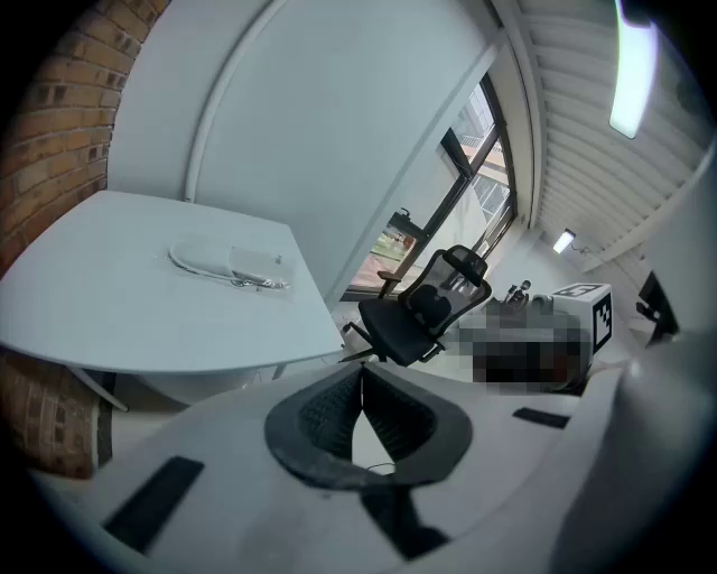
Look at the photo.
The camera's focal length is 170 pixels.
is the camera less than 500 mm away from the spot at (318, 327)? Yes
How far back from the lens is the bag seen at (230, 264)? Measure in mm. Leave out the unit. 331
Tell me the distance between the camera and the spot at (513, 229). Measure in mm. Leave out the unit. 2876
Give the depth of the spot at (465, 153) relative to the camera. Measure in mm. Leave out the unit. 1245
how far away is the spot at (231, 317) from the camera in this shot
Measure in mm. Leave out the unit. 258
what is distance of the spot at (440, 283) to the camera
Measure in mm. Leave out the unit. 1218
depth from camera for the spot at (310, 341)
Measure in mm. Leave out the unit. 324
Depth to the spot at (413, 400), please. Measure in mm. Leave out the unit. 60
